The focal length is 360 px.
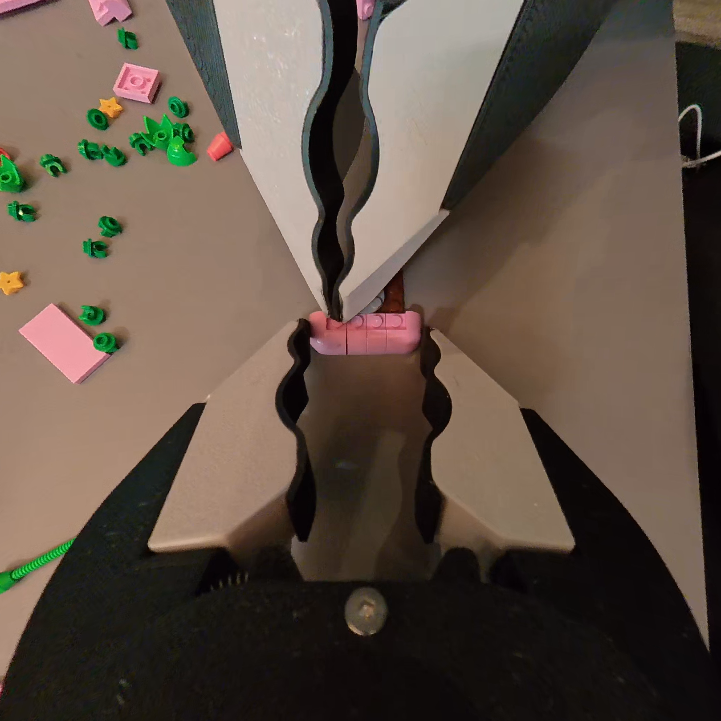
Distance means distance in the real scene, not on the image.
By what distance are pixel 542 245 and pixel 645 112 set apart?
0.103 metres

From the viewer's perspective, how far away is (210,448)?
0.081m

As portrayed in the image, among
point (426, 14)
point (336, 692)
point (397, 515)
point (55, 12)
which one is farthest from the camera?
point (55, 12)

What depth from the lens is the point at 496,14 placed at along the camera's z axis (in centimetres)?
6.5

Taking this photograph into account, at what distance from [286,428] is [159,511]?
0.030 m

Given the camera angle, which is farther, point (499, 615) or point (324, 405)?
point (324, 405)

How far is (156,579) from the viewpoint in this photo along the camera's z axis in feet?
0.189

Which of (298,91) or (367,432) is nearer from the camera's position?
(298,91)

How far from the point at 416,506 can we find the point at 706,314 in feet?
0.517

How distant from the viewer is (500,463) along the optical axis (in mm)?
76

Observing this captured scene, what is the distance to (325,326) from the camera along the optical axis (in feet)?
0.483

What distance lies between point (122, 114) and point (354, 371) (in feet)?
0.536

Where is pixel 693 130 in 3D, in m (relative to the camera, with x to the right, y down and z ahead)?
(0.202, -0.139, 0.213)

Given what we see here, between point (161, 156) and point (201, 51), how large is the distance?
105 millimetres

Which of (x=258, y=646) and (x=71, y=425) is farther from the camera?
(x=71, y=425)

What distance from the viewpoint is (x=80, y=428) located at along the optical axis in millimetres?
141

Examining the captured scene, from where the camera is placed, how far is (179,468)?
0.252ft

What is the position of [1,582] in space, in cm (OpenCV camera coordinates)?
(-12.0, 7.5, 12.3)

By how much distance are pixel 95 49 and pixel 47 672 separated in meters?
0.250

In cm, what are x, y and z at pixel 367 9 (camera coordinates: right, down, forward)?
(0.4, -18.0, 18.8)

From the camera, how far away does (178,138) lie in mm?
164

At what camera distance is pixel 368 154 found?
175 mm

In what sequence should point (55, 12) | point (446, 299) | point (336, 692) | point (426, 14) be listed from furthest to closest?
point (55, 12) > point (446, 299) > point (426, 14) > point (336, 692)
